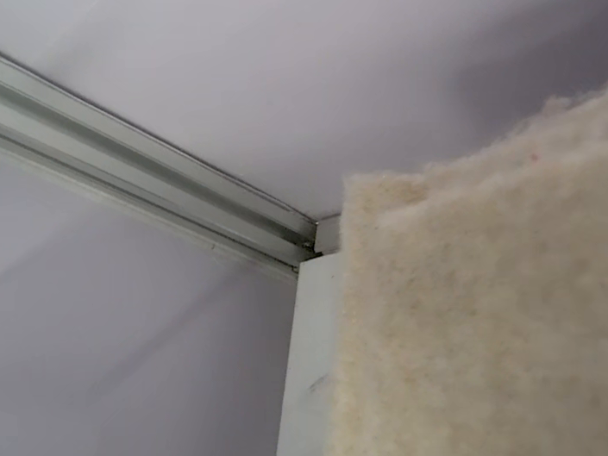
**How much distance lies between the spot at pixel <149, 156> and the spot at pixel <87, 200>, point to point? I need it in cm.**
The estimated distance from the spot at pixel <87, 200> to the spot at pixel <149, 156> is 4.3 cm.

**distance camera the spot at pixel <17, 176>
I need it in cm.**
The distance from the camera to the spot at pixel <17, 176> is 30.5 cm.

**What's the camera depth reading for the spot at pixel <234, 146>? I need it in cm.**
Relative to the camera, the spot at pixel <234, 146> sits at a depth of 32.7 cm.

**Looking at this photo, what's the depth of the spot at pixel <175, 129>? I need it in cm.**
From the viewpoint of this photo, the spot at pixel <175, 129> is 32.4 cm away.

